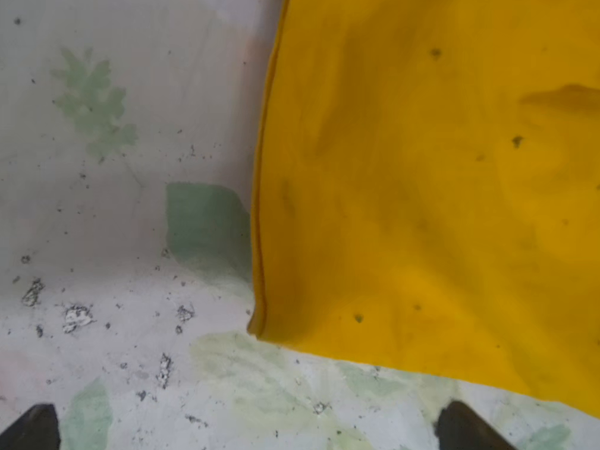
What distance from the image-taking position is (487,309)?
0.166 meters

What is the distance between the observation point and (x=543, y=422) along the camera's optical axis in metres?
0.199

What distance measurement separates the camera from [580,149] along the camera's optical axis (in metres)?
0.161

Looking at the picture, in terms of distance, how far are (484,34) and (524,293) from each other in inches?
3.65

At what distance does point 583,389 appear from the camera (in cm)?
18.9

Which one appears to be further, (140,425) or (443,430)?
(140,425)

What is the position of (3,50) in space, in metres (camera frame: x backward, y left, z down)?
(-0.112, 0.093, -0.051)

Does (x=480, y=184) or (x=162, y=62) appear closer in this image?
(x=162, y=62)

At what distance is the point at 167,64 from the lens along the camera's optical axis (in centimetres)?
12.7

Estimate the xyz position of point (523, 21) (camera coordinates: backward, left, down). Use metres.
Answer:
(-0.148, -0.077, -0.067)

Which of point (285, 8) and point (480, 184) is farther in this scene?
point (480, 184)

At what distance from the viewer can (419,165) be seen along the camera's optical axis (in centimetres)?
13.9

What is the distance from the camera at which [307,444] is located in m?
0.167

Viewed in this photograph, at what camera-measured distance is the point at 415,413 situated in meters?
0.179

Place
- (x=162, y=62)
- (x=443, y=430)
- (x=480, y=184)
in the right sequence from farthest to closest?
(x=480, y=184) > (x=162, y=62) > (x=443, y=430)

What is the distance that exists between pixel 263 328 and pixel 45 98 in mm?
100

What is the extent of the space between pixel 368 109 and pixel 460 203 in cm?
4.6

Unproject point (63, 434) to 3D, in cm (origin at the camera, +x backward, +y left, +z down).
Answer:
(-13.8, 8.5, 7.0)

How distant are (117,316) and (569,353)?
18.1 centimetres

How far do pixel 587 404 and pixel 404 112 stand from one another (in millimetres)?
149

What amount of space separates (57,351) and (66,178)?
0.057 metres

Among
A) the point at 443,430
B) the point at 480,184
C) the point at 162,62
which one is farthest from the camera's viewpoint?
the point at 480,184

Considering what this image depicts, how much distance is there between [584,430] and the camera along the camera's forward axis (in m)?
0.207
